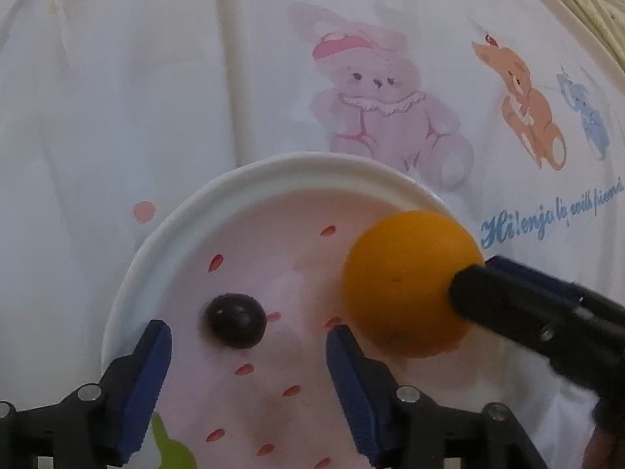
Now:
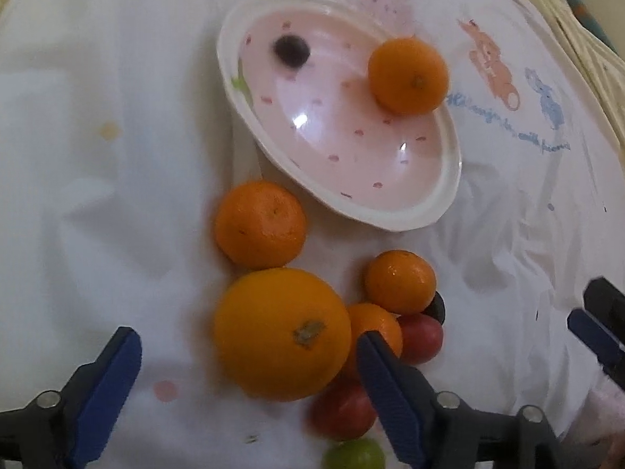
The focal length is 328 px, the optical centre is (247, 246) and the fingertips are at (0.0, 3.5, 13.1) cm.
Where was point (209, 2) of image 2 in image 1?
[89, 270]
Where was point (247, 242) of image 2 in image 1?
out of view
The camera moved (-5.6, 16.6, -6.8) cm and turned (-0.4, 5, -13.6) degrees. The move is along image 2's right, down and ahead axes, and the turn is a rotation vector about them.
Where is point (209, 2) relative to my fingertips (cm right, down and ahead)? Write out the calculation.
Match in image 1: (89, 270)
Lens distortion: too large to triangulate
Depth by eye ≈ 18.9 cm
Right of the camera ≈ -2.8 cm
Down from the camera ≈ -17.7 cm
Offset = (right, down, depth) − fingertips = (-2.8, -17.7, 18.9) − (0.0, 3.5, 13.1) = (-2.8, -21.2, 5.8) cm
Between the fingers? no
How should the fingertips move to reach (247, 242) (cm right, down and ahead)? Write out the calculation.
Match in image 1: out of view, so can't triangulate
Depth by eye ≈ 14.9 cm
Right of the camera = (x − centre x) × depth / focal length = (247 − 247) × 14.9 / 328 = 0.0 cm
Down from the camera = (y − centre y) × depth / focal length = (242 − 246) × 14.9 / 328 = -0.2 cm
Offset = (right, down, depth) − fingertips = (0.0, -0.2, 14.9) − (0.0, 3.5, 13.1) = (0.0, -3.7, 1.8) cm
Between the fingers? no
